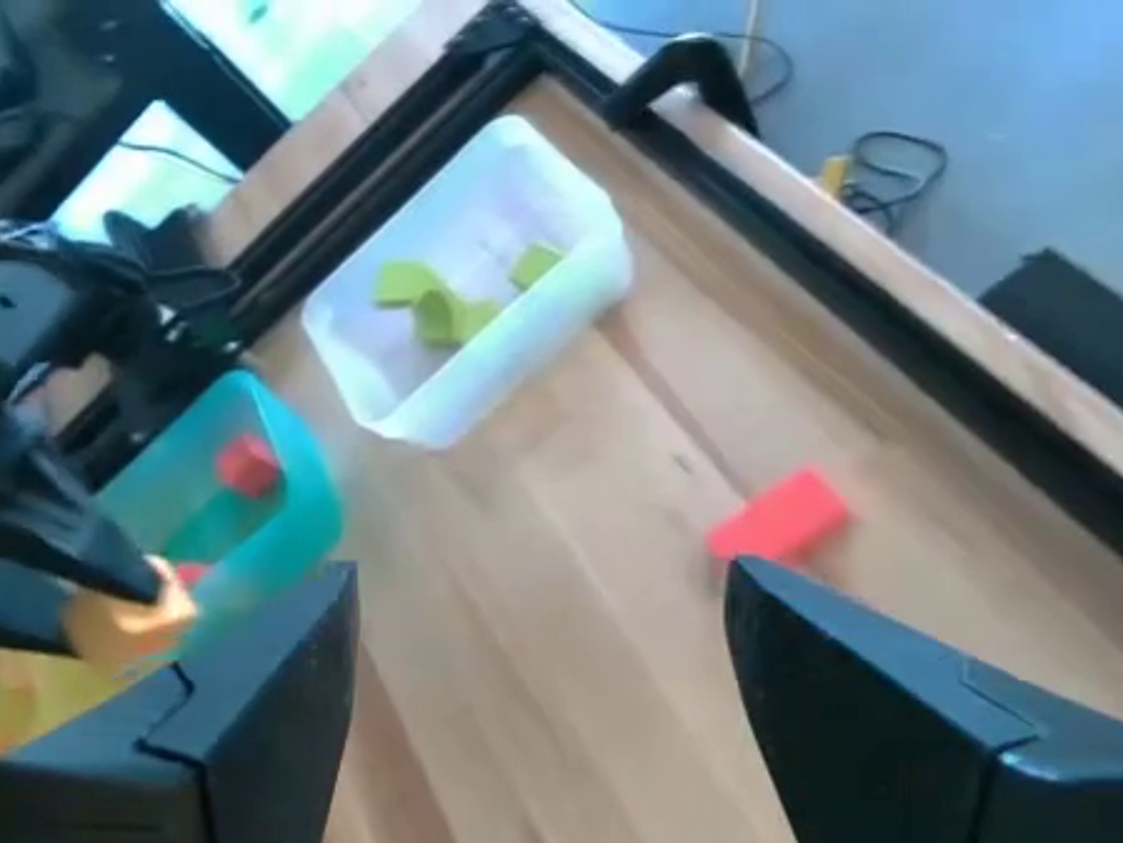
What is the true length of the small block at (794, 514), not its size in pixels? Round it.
6 centimetres.
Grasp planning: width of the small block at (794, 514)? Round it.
3 centimetres.
